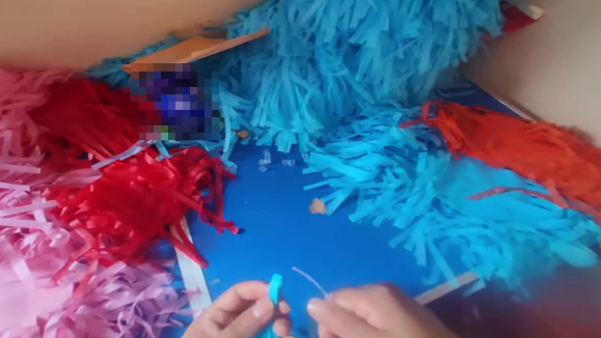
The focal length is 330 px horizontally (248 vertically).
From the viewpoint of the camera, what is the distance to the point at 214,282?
0.434 metres

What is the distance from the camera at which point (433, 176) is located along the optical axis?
1.624 feet

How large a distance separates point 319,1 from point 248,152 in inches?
12.47

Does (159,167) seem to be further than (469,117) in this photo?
No

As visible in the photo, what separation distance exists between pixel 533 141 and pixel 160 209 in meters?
0.560

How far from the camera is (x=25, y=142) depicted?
0.456m

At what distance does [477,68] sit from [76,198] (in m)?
0.687

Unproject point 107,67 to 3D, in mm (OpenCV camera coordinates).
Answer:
(-351, -236, 533)

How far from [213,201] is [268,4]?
0.401m

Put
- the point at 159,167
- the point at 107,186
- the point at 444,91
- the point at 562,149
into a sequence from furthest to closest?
1. the point at 444,91
2. the point at 562,149
3. the point at 159,167
4. the point at 107,186

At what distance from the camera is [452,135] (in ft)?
1.672

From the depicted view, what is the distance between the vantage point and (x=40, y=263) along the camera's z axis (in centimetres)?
39.6

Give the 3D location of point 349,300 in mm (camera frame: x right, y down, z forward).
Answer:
(36, 126, 304)

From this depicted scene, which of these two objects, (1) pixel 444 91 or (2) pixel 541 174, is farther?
(1) pixel 444 91

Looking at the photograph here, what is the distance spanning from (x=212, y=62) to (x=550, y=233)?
1.813ft

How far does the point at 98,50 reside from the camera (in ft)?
1.701

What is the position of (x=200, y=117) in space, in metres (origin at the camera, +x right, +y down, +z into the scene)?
(-0.160, -0.106, 0.509)

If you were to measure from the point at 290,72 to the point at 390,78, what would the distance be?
15.2 cm

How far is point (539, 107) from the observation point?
578 millimetres

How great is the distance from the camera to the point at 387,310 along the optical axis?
29.7 cm

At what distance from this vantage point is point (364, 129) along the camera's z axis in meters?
0.516

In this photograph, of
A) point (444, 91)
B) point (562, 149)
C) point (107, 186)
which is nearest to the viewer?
point (107, 186)
